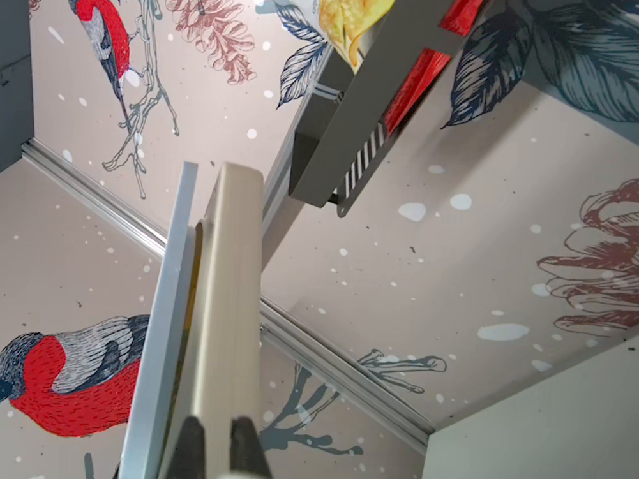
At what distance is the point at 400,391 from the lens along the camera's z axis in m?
0.855

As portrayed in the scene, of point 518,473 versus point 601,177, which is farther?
point 518,473

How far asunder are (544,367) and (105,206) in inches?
29.82

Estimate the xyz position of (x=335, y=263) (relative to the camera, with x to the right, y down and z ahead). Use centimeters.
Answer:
(1.8, 3.4, 74.0)

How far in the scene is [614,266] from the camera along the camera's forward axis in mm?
581

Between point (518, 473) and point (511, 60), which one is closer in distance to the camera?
point (511, 60)

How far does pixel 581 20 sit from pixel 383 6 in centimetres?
22.8

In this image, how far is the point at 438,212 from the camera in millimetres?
625

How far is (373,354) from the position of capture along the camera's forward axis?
32.70 inches

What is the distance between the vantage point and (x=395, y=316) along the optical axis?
76.0 centimetres

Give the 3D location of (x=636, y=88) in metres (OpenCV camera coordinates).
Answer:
(0.286, -0.136, 0.476)

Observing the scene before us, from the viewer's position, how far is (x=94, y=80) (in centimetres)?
65.4

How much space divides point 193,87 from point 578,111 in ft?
1.526

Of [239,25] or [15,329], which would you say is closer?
[239,25]

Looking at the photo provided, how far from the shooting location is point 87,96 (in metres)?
0.678

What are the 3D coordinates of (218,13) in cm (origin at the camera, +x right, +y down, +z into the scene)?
(-13.5, -28.3, 54.0)

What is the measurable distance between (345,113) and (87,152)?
2.009 ft

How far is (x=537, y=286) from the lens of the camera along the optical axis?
63.3 centimetres

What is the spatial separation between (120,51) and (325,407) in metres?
0.678

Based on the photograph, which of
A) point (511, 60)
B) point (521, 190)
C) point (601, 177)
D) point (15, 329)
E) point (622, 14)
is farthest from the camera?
point (15, 329)

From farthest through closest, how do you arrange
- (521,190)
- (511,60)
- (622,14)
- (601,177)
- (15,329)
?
(15,329) > (521,190) > (601,177) > (511,60) > (622,14)

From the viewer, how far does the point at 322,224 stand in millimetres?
700

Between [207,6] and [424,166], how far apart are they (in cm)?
34.5
